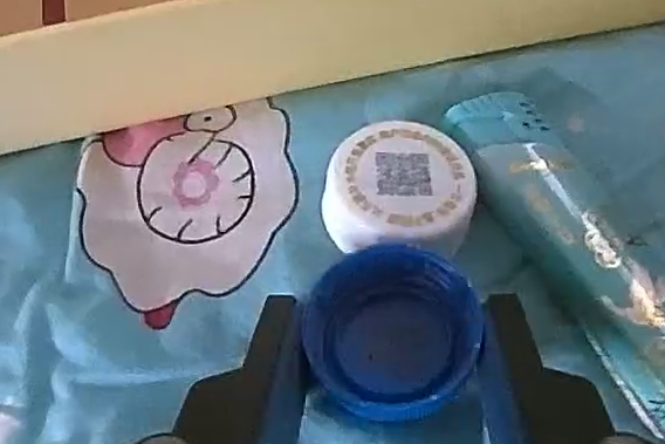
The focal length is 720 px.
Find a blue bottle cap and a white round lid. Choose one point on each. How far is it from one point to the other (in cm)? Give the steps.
Blue bottle cap: pixel (393, 319), depth ≈ 12.2 cm
White round lid: pixel (400, 182), depth ≈ 13.9 cm
Difference in the image plane ≈ 2.3 cm
Depth difference = 13.9 - 12.2 = 1.7 cm
Straight-line distance = √(difference in the image plane² + depth difference²) = √(2.3² + 1.7²) = 2.9 cm
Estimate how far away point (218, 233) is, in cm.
13.9
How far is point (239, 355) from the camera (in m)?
0.123
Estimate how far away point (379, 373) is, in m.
0.118
